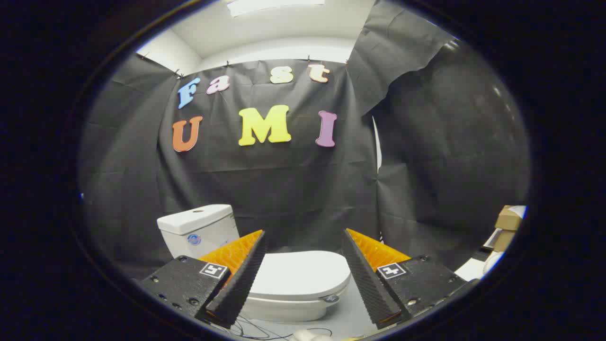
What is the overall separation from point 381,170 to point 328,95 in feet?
2.737

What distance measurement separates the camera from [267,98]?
1087 millimetres

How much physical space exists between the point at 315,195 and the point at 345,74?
135.9 cm

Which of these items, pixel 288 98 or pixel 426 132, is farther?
pixel 288 98

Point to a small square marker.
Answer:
(213, 270)

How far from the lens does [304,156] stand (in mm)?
1134

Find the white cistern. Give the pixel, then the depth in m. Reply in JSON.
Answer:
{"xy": [199, 229], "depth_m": 0.360}

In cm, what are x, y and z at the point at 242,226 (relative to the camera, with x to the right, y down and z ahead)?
(-53.7, 51.3, 111.1)

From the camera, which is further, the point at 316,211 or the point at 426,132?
the point at 316,211

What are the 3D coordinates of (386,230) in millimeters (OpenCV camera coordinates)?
(583, 487, 935)

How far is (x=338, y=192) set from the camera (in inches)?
47.47

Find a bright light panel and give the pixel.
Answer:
(274,5)

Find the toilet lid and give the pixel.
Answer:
(303, 273)

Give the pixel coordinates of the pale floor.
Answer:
(350, 317)

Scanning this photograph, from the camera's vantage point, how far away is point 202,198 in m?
1.021

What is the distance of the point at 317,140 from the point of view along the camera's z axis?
1.130 meters

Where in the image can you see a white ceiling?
(284, 28)

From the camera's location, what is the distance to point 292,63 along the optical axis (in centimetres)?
112.4

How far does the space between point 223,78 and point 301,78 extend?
0.789m

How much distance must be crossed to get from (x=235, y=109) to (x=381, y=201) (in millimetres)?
1424

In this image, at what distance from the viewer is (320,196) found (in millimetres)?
1197

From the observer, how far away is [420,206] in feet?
2.105
